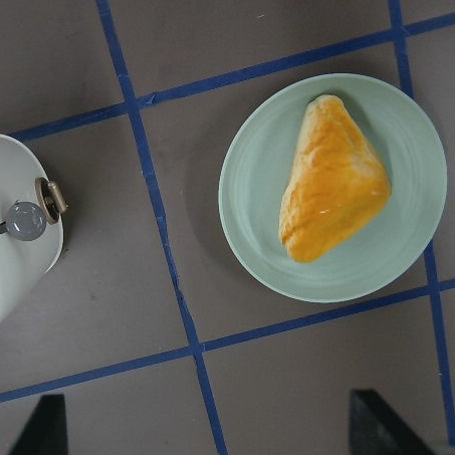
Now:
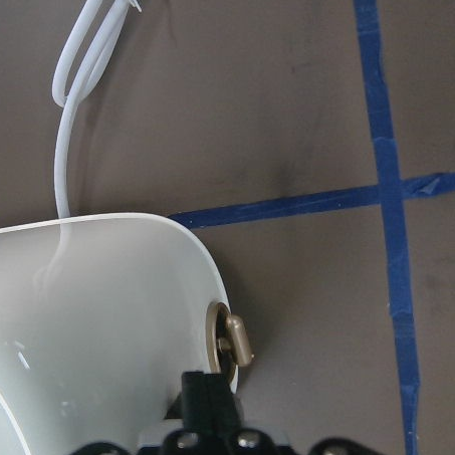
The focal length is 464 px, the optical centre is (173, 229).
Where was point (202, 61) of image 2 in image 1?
[10, 33]
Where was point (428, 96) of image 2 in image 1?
[142, 50]
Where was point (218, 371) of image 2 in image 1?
[45, 210]
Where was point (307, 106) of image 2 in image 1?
[79, 59]
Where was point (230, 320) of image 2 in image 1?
[49, 184]
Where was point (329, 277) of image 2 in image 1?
[108, 160]
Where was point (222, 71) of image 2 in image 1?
[24, 39]
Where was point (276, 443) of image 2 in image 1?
on the gripper
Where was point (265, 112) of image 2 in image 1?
[55, 64]
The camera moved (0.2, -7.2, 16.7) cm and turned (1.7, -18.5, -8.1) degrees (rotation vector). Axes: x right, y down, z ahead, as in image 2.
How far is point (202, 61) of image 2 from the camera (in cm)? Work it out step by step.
Same point in image 1: (10, 33)
Lens distortion: small
With the camera's turn undone = (10, 33) rotated by (-1.7, 18.5, 8.1) degrees = (193, 48)
Shift in y = 48 - 61 = -13 px
Pixels from centre = 48 - 229 = -181 px
Depth = (focal length * move down - pixels from centre * move ahead) / shift = (464 * (-7.2) - (-181) * 16.7) / (-13) = (-3340.8 - (-3022.7)) / (-13) = -318.1 / (-13) = 24.5 cm
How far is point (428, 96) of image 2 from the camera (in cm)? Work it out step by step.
Same point in image 1: (142, 50)
Lens distortion: small
With the camera's turn undone = (142, 50) rotated by (-1.7, 18.5, 8.1) degrees = (319, 67)
Shift in x = 319 - 428 = -109 px
Pixels from centre = 319 - 173 = 146 px
Depth = (focal length * move right - pixels from centre * move ahead) / shift = (464 * 0.2 - 146 * 16.7) / (-109) = (92.8 - 2438.2) / (-109) = -2345.4 / (-109) = 21.5 cm
